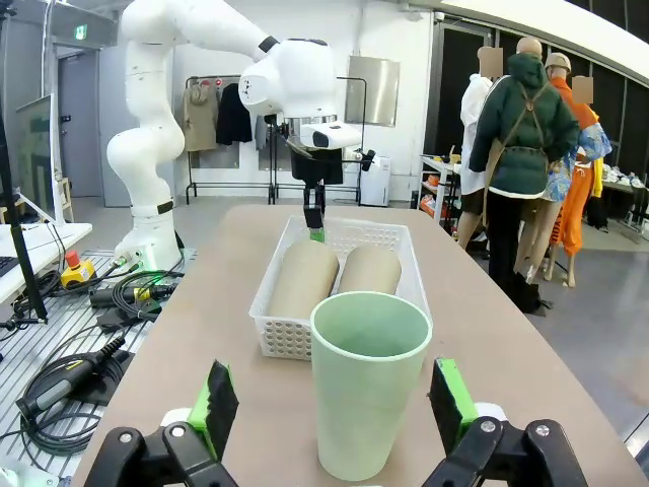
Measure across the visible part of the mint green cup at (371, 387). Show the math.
True size ≈ 7.1 cm
Edge pixels: (315, 387), (415, 387)
Size in the image = 415 - 315 = 100 px
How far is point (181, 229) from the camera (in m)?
3.245
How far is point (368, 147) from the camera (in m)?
4.161
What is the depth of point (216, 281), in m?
0.632
